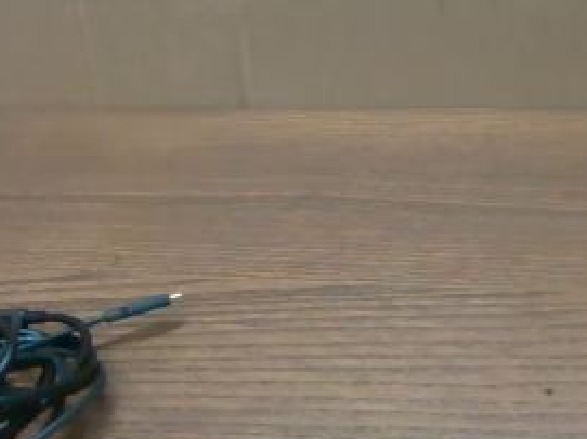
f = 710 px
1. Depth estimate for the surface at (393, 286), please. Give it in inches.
About 15.8 inches.
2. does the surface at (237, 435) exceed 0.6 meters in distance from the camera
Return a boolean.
False
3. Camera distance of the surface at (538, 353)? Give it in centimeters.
About 34.5 centimeters.
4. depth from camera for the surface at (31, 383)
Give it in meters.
About 0.357 meters.
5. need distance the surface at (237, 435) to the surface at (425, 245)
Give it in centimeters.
About 17.3 centimeters.
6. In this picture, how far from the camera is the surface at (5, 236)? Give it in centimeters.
About 48.6 centimeters.
